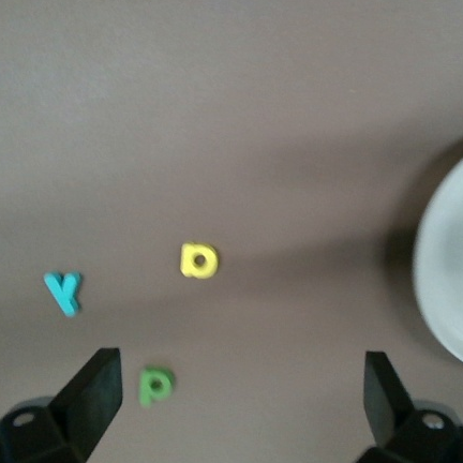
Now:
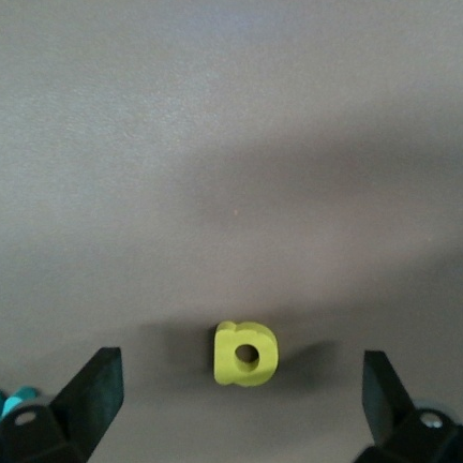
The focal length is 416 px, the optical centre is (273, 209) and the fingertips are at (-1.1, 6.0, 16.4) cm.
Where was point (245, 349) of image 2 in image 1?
[199, 257]
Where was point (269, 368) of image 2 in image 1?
[214, 267]
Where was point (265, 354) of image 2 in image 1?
[210, 260]
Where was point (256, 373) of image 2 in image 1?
[207, 271]
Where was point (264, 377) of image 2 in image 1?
[209, 273]
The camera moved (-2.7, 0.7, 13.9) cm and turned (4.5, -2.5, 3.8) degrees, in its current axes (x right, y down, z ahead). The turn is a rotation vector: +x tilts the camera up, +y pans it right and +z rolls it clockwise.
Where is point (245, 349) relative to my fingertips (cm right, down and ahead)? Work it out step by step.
In image 1: (199, 257)
Lens distortion: small
With the camera's turn undone = (199, 257) rotated by (-4.5, 2.5, -3.8) degrees = (221, 294)
Disparity in y = 294 - 349 = -55 px
Pixels from centre = 294 - 209 = 85 px
Depth = (focal length × move down - pixels from centre × move ahead) / disparity = (416 × 0.7 - 85 × 13.9) / (-55) = (291.2 - 1181.5) / (-55) = -890.3 / (-55) = 16.2 cm
Right of the camera = (x - centre x) × depth / focal length = (245 - 273) × 16.2 / 416 = -1.1 cm
Down from the camera = (y - centre y) × depth / focal length = (349 - 209) × 16.2 / 416 = 5.5 cm
From the fingertips = (right, down, depth) - fingertips = (-1.1, 5.5, 16.2) - (-1.1, 6.0, 16.4) = (0.0, -0.5, -0.2) cm
If I closed now, would that point be between the fingertips? yes
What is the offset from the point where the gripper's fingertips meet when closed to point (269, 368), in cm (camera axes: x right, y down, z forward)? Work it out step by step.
In image 1: (214, 267)
Lens distortion: small
With the camera's turn undone = (214, 267) rotated by (-4.5, 2.5, -3.8) degrees = (237, 304)
Disparity in y = 304 - 368 = -64 px
Pixels from centre = 304 - 209 = 95 px
Depth = (focal length × move down - pixels from centre × move ahead) / disparity = (416 × 0.7 - 95 × 13.9) / (-64) = (291.2 - 1320.5) / (-64) = -1029.3 / (-64) = 16.1 cm
Right of the camera = (x - centre x) × depth / focal length = (269 - 273) × 16.1 / 416 = -0.2 cm
Down from the camera = (y - centre y) × depth / focal length = (368 - 209) × 16.1 / 416 = 6.2 cm
From the fingertips = (right, down, depth) - fingertips = (-0.2, 6.2, 16.1) - (-1.1, 6.0, 16.4) = (0.9, 0.2, -0.3) cm
If I closed now, would that point be between the fingertips? yes
